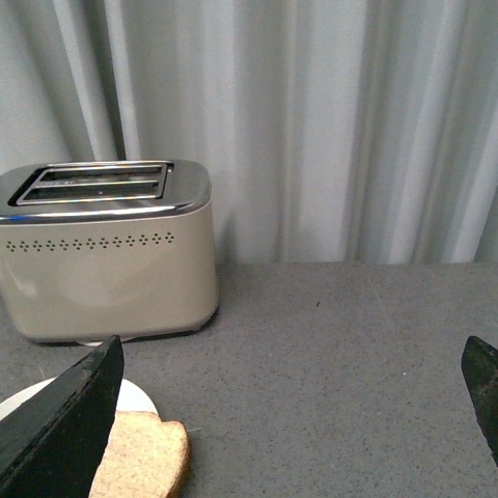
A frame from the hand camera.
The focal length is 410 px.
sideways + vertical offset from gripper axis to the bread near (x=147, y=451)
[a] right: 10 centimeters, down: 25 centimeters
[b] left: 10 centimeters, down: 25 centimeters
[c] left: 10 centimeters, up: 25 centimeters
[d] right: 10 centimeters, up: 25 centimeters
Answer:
b
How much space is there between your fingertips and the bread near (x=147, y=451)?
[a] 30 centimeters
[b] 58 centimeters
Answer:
a
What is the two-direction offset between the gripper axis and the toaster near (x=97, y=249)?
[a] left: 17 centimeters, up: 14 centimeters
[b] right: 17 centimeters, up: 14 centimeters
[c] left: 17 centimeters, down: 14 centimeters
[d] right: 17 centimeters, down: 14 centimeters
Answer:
c
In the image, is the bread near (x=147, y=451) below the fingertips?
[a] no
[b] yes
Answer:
b
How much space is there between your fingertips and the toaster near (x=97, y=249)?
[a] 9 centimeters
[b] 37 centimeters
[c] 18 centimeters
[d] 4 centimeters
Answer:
b
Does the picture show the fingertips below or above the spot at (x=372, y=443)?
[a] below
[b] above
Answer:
b
